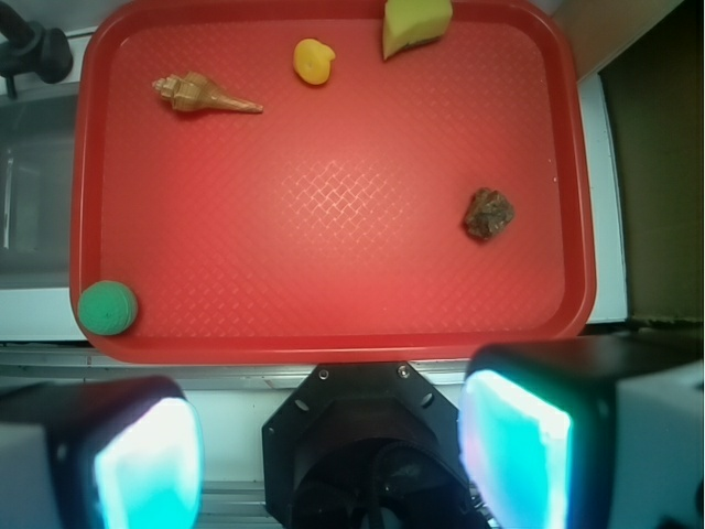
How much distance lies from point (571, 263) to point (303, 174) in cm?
24.2

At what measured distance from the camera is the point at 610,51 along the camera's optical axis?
0.27 metres

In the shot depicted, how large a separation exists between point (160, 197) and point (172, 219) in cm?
2.2

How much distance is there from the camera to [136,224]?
30.6cm

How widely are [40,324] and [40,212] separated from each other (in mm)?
103

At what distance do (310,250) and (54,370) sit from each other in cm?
25.4

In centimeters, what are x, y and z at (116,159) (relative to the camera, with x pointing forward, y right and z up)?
(30.9, -19.2, 9.7)

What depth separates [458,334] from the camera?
0.30m

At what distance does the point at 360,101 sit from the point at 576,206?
8.12 inches

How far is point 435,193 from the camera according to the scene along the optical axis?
0.31m

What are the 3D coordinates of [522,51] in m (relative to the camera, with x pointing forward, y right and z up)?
(0.320, 0.174, 0.203)

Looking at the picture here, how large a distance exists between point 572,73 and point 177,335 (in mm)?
413

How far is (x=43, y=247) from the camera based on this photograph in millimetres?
315

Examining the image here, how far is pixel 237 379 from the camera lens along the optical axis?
0.30 metres

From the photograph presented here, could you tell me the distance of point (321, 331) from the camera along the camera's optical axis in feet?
0.99

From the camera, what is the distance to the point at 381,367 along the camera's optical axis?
0.937 feet

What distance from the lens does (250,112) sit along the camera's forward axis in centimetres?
31.3

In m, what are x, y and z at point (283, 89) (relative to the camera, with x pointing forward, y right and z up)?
(0.315, -0.045, 0.158)
